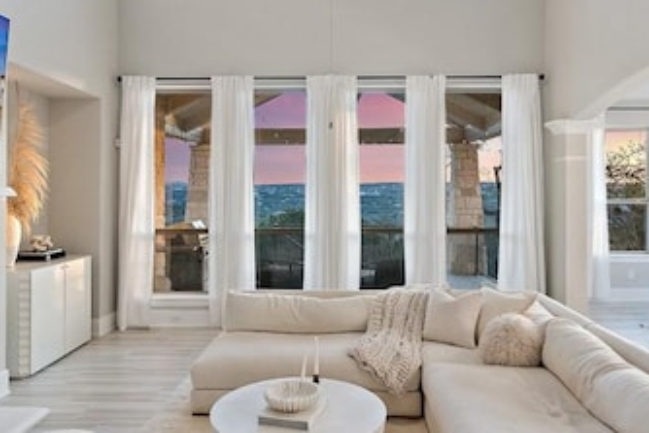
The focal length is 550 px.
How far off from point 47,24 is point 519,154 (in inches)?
181

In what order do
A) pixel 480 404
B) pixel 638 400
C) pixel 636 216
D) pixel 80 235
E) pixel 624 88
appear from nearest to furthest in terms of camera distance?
pixel 638 400 < pixel 480 404 < pixel 624 88 < pixel 80 235 < pixel 636 216

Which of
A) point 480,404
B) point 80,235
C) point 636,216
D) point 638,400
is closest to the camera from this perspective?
point 638,400

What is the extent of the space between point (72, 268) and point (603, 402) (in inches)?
167

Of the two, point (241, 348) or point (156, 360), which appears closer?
point (241, 348)

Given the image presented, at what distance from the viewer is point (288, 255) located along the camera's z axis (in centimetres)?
606

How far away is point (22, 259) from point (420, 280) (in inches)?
147

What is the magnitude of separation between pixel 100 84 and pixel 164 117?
777 millimetres

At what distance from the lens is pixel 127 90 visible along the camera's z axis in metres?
5.75

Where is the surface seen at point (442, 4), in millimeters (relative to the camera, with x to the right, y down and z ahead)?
(1262, -2272, 5734)

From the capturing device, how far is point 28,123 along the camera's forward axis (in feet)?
15.5

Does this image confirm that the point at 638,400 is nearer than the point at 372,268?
Yes

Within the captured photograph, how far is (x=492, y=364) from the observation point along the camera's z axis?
129 inches

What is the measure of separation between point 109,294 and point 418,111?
12.3 ft

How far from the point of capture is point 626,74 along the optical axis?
152 inches

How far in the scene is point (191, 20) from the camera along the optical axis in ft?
19.0

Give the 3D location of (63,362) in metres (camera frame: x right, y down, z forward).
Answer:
(-2.18, 1.21, 4.63)

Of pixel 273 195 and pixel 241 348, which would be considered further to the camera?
pixel 273 195

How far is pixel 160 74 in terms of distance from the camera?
5834mm

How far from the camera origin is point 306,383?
8.72 ft

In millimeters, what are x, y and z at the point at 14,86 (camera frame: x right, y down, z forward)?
(-2695, -1140, 4739)

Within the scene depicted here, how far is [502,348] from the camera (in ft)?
10.7

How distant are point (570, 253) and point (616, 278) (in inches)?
90.1
